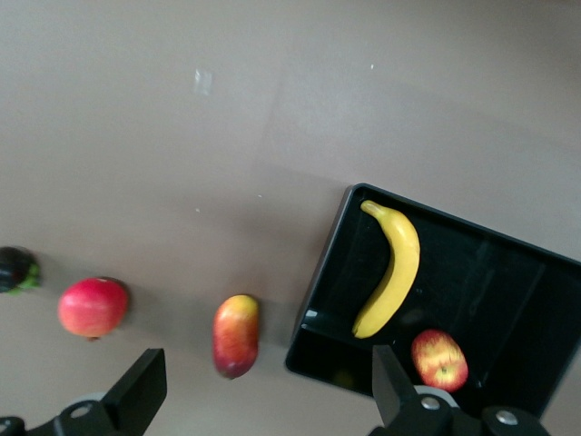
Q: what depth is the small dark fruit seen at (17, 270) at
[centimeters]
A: 47.1cm
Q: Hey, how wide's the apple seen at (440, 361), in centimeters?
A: 6.4cm
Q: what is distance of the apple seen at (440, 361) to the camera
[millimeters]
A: 452mm
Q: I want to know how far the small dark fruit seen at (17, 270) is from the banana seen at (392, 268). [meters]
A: 0.503m
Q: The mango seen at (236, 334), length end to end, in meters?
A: 0.113m
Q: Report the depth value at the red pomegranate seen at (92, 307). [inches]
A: 17.8in
